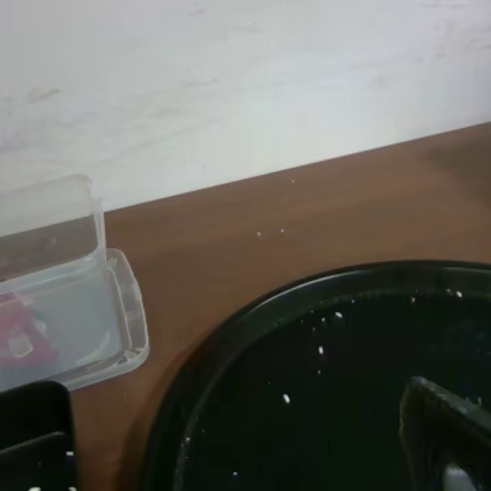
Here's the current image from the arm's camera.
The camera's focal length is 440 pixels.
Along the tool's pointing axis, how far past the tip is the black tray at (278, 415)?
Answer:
13.9 centimetres
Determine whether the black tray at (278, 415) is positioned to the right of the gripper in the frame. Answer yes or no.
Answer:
yes
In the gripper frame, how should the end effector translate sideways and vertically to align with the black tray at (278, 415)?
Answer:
6.0 centimetres to the right, 15.3 centimetres down
